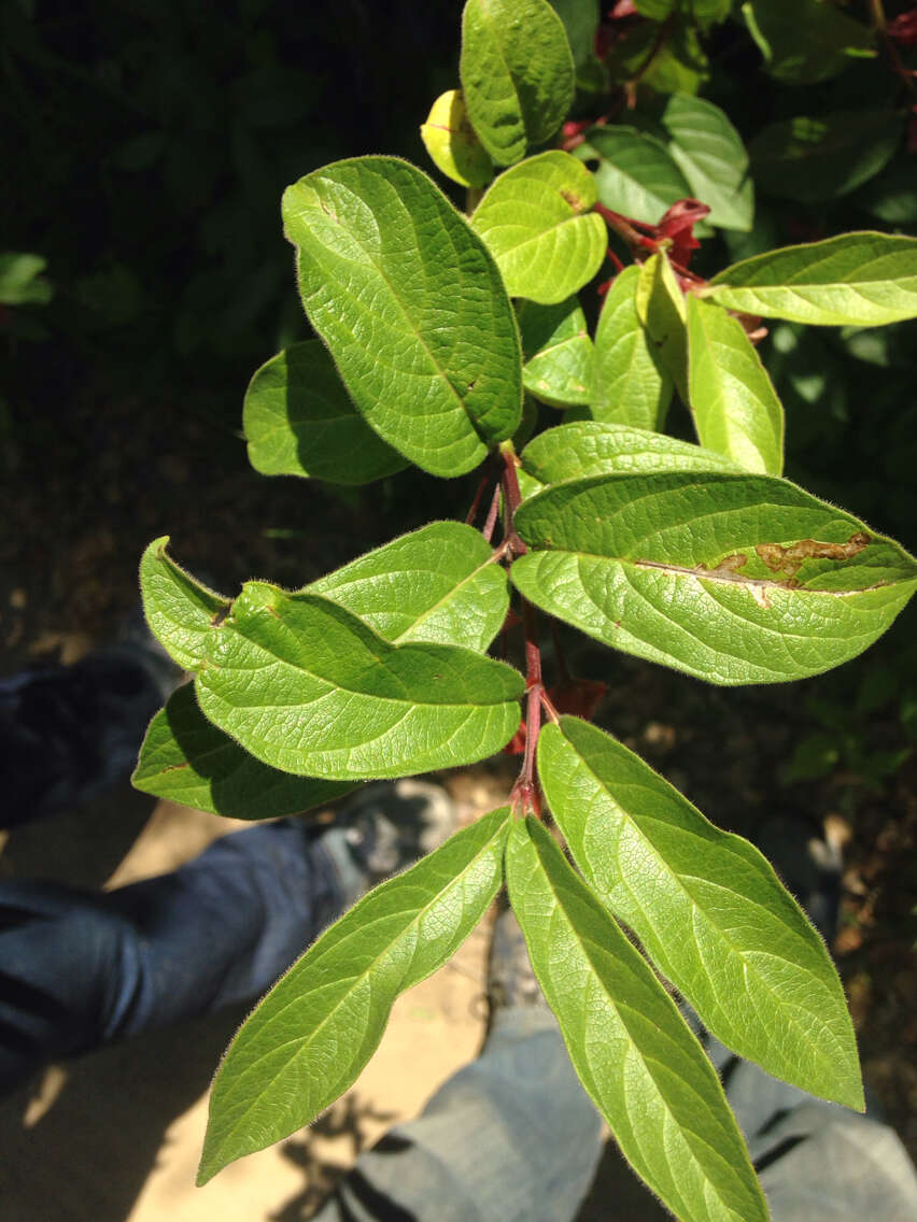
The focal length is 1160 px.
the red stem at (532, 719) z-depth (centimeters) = 22
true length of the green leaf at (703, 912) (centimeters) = 8
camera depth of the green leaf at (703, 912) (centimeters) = 20
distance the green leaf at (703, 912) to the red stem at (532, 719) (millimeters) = 46
